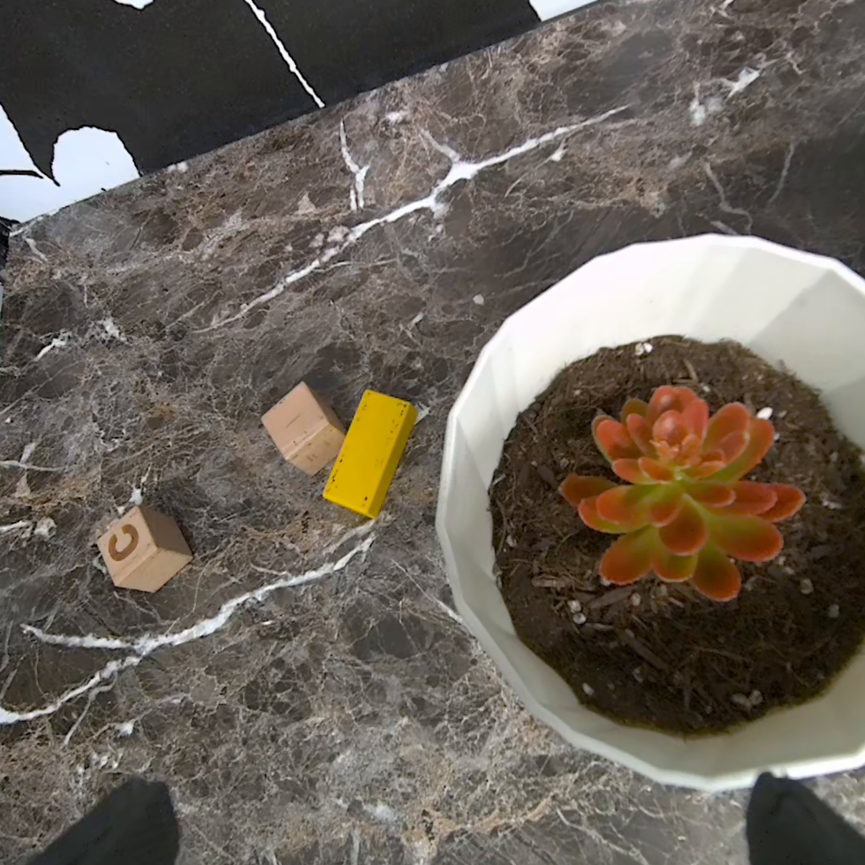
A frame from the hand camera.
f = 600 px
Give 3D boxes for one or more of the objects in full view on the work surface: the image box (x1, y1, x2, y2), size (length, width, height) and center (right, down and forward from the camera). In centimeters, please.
- wooden cube: [262, 383, 345, 474], [3.3, 3.2, 3.0], [-6.3, 0.2, 32.2] cm
- wooden cube: [98, 506, 192, 592], [3.5, 3.3, 3.0], [-15.3, 6.2, 32.8] cm

